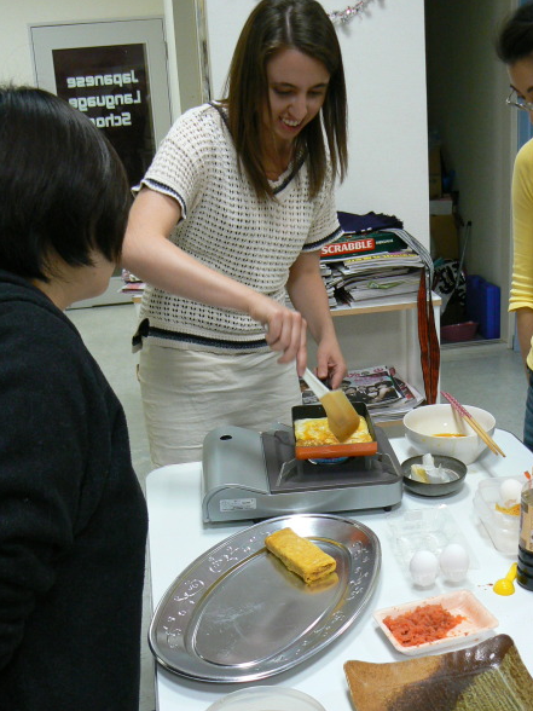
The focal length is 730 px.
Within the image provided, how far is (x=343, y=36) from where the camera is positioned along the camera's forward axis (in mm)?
2569

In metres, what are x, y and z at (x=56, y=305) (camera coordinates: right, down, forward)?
(-0.22, -0.05, 0.78)

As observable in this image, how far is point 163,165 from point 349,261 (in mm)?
1264

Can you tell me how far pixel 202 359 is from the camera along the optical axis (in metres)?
1.55

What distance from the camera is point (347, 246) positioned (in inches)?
102

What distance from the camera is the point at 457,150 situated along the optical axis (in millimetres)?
4675

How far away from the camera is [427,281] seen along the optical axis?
2558 millimetres

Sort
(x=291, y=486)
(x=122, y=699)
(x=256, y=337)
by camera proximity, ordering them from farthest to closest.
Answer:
(x=256, y=337), (x=291, y=486), (x=122, y=699)

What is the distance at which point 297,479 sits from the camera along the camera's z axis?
126cm

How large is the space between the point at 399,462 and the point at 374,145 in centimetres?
163

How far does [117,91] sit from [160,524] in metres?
4.90

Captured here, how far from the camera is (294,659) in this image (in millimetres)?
901

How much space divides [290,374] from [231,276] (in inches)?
11.5

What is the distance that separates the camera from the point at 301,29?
1.42 meters

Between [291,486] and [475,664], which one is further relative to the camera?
[291,486]

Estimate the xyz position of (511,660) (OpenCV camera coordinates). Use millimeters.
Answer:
(295, 367, 867)

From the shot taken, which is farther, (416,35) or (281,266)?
(416,35)

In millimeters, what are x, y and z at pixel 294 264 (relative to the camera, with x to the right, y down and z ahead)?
(70, -229, 1821)

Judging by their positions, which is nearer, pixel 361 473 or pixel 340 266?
pixel 361 473

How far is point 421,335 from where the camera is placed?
8.58 feet

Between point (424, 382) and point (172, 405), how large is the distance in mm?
1341

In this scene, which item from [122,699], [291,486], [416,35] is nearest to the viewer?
[122,699]

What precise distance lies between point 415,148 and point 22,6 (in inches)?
153
